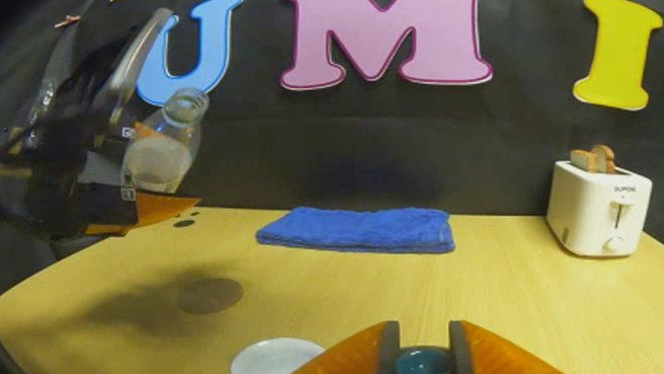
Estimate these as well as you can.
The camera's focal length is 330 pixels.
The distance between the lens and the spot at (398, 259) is 49.9 cm.
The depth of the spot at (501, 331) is 28.1 cm.
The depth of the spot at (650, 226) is 45.7 cm.
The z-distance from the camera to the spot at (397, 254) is 52.0 cm.
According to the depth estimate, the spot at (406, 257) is 50.3 cm from the camera.
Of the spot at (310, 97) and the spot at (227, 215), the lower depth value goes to the spot at (310, 97).
